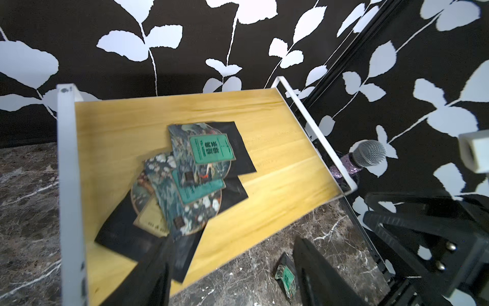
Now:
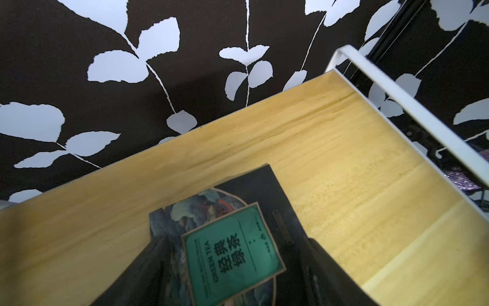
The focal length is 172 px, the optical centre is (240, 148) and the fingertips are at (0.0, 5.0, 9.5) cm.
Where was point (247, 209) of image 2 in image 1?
[221, 135]
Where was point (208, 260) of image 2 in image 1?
[201, 148]
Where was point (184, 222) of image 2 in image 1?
[189, 132]
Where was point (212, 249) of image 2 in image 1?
[203, 144]
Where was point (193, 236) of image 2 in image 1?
[193, 137]
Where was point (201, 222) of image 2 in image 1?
[198, 133]
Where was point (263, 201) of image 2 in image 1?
[229, 134]
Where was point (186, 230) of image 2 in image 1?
[190, 135]
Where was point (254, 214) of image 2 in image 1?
[224, 137]
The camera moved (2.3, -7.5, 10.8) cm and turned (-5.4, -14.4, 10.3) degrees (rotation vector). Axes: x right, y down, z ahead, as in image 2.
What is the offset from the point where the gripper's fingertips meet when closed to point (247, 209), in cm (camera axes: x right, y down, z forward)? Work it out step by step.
Same point in image 1: (221, 135)
Lens distortion: small
With the camera's turn undone = (221, 135) rotated by (5.4, 14.4, -10.3) degrees = (261, 118)
Parallax in y = 118 - 209 = -91 px
Pixels from centre = 118 - 148 = -30 px
Depth = (focal length × move down - pixels from centre × move ahead) / parallax = (172 × (-7.5) - (-30) × 10.8) / (-91) = (-1290 - (-324)) / (-91) = -966 / (-91) = 10.6 cm
Right of the camera ≈ 0.4 cm
Down from the camera ≈ 3.5 cm
Offset = (right, down, depth) - fingertips = (0.4, 3.5, 10.6) - (0.0, 5.0, 9.5) = (0.4, -1.5, 1.1) cm
Would the fingertips close on that exact spot? no
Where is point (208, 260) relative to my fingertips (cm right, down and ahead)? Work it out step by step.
Same point in image 1: (201, 148)
Lens distortion: small
With the camera's turn undone = (201, 148) rotated by (5.4, 14.4, -10.3) degrees = (244, 135)
Parallax in y = 135 - 260 = -125 px
Pixels from centre = 135 - 148 = -13 px
Depth = (focal length × move down - pixels from centre × move ahead) / parallax = (172 × (-7.5) - (-13) × 10.8) / (-125) = (-1290 - (-140.4)) / (-125) = -1149.6 / (-125) = 9.2 cm
Right of the camera ≈ -1.7 cm
Down from the camera ≈ 5.6 cm
Offset = (right, down, depth) - fingertips = (-1.7, 5.6, 9.2) - (0.0, 5.0, 9.5) = (-1.7, 0.6, -0.3) cm
Would the fingertips close on that exact spot? yes
